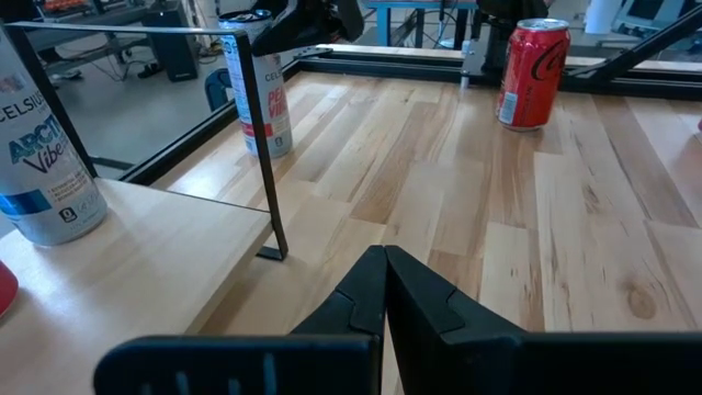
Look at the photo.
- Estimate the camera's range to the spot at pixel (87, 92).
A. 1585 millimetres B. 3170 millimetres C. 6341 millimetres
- B.
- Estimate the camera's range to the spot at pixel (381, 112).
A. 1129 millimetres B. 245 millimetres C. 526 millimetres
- C.
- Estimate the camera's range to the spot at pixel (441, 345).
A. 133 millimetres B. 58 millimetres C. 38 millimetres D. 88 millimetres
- B.
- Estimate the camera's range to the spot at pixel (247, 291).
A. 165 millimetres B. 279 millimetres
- B.
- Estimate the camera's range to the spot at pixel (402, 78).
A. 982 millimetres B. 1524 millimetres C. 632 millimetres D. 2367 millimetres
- C.
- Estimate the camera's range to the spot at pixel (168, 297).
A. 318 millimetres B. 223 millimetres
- B.
